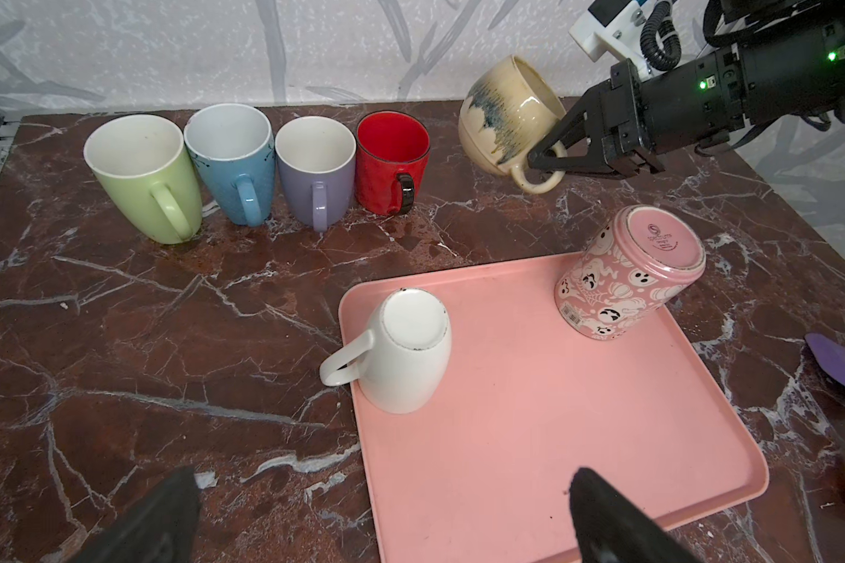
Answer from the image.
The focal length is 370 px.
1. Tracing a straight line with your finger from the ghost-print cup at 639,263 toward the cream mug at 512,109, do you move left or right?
left
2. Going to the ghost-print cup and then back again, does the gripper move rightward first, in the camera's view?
yes
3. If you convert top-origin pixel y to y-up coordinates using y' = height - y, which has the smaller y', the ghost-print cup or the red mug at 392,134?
the ghost-print cup
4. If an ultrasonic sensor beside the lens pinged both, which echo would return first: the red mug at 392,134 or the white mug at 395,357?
the white mug
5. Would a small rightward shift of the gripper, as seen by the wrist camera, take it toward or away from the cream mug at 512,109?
toward
